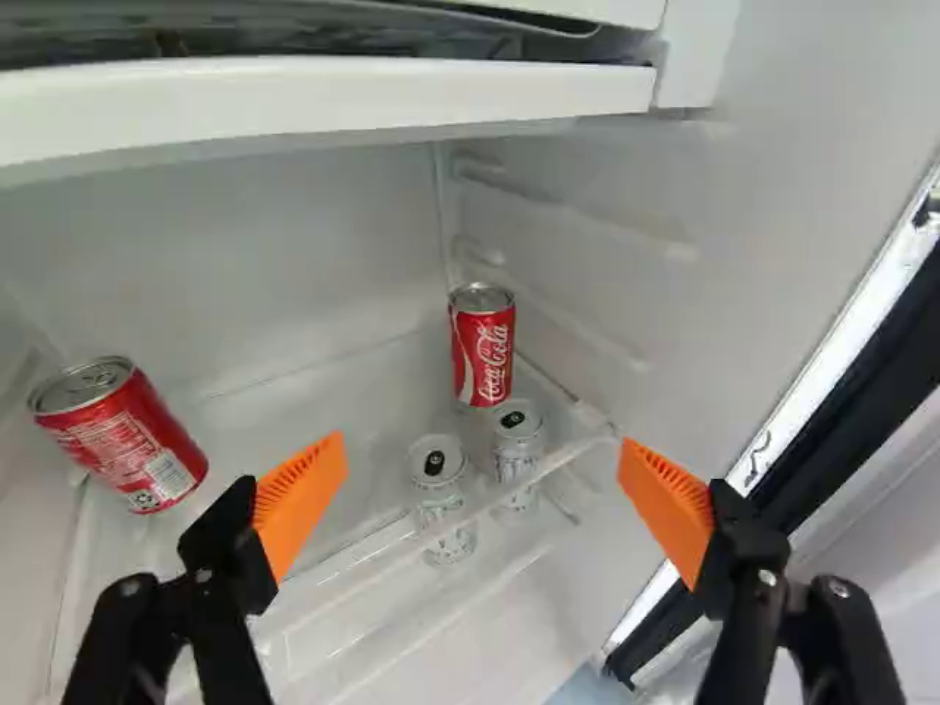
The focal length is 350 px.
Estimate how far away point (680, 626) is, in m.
0.339
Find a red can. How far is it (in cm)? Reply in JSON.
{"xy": [481, 307], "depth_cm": 27.7}
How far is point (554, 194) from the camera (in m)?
0.275
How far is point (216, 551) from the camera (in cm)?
10.0
